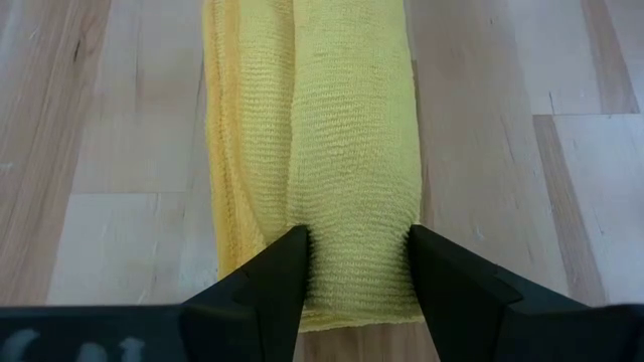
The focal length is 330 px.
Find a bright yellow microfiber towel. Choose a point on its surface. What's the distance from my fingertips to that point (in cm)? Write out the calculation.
Where the fingertips would meet: at (355, 241), depth: about 11.0 cm
Bright yellow microfiber towel: at (312, 131), depth: about 10.7 cm
Ahead = object depth - fingertip depth = 10.7 - 11.0 = -0.3 cm
Right of the fingertips: about -1.4 cm
Down from the fingertips: about -3.7 cm
Total distance = sqrt(ahead^2 + right^2 + down^2) = sqrt((-0.3)^2 + (-1.4)^2 + (-3.7)^2) = 4.0 cm
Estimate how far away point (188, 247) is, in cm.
11.8
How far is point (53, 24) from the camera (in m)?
0.143
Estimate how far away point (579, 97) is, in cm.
13.4
